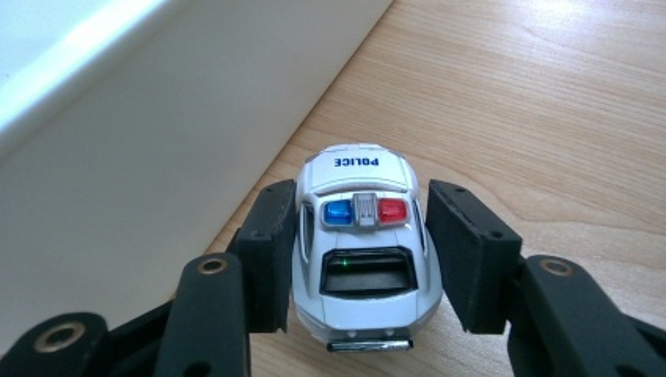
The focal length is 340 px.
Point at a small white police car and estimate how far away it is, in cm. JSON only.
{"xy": [366, 280], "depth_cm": 7.6}
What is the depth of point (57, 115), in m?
0.066
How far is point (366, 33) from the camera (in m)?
0.185
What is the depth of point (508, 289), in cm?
7.1
